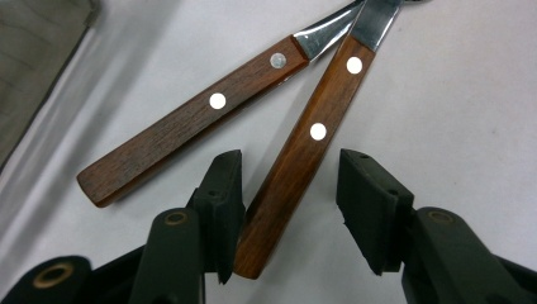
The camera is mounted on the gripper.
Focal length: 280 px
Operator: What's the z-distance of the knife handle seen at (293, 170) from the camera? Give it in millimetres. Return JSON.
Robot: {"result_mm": 101}
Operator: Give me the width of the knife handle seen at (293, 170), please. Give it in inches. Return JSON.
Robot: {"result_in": 0.6}
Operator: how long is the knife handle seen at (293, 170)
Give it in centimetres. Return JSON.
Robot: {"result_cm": 9.7}
